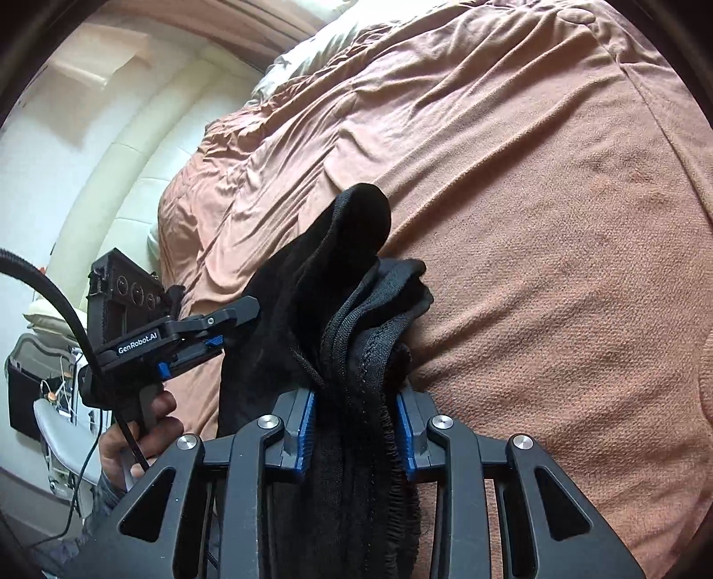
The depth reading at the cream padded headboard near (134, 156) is 817 mm.
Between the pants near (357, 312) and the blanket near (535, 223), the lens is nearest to the pants.
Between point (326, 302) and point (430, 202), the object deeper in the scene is point (430, 202).
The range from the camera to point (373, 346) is 97 mm.
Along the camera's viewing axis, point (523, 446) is 63 mm out.
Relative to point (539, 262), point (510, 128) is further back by 38 mm.
